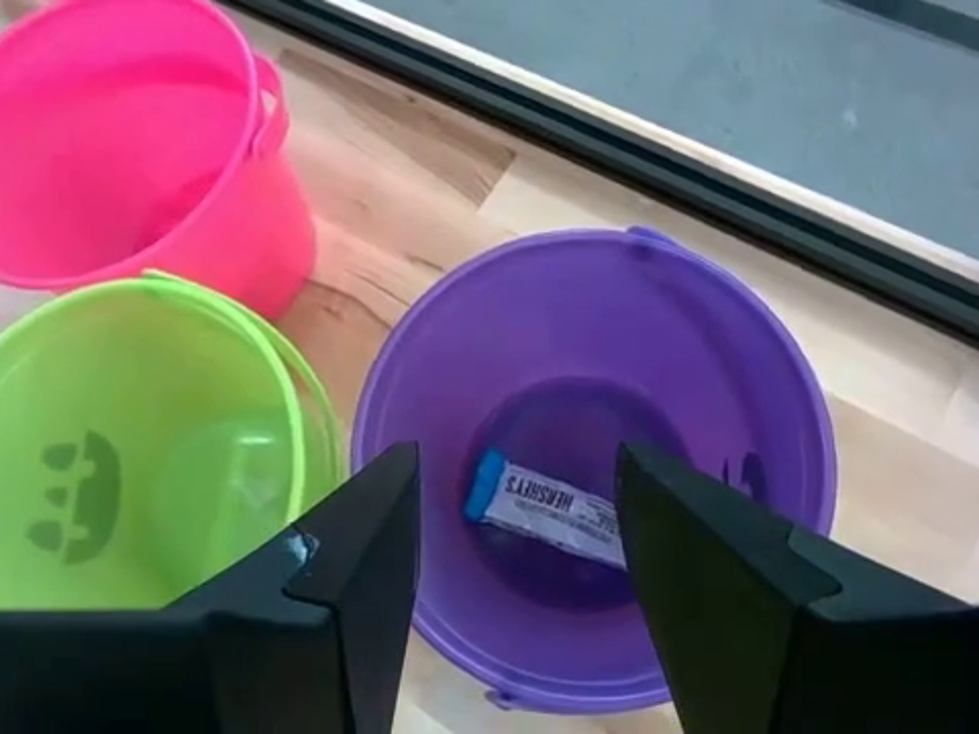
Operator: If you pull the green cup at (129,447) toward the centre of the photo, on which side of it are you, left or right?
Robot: right
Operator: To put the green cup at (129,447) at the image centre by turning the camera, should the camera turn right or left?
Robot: left
